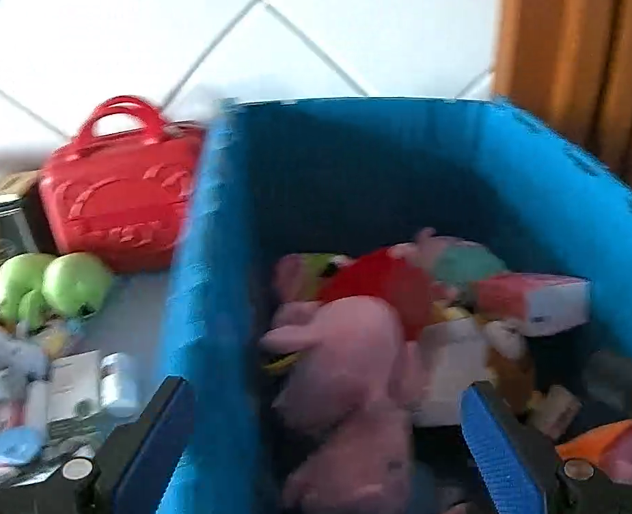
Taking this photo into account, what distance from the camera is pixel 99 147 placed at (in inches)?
22.70

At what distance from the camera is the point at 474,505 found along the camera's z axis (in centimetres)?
35.2

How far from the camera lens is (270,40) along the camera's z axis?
643 mm

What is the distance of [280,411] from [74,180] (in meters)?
0.482

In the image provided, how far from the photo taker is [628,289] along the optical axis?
318mm

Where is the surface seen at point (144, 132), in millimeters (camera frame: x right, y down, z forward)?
(-267, -194, 595)

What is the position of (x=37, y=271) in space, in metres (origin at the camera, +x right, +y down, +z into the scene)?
(-0.415, 0.018, 0.527)

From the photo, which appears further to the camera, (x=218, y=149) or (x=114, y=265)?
(x=114, y=265)

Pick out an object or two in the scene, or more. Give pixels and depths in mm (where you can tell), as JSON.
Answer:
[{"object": "bin", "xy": [216, 358]}, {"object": "handbag", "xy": [121, 208], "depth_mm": 593}, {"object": "tissue pack", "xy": [538, 296], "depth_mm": 364}, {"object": "table", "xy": [134, 290], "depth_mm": 648}]

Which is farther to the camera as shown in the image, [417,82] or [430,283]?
[417,82]

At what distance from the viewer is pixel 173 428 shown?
0.099 meters

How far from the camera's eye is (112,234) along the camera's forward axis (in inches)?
24.02

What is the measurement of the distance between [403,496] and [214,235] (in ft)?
0.761

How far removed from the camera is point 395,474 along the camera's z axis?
26.5cm

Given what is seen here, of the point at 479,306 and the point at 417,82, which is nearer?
the point at 479,306

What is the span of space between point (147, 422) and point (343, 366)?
0.634 feet

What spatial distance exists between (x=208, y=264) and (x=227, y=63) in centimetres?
53.9

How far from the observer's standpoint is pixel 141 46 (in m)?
0.600
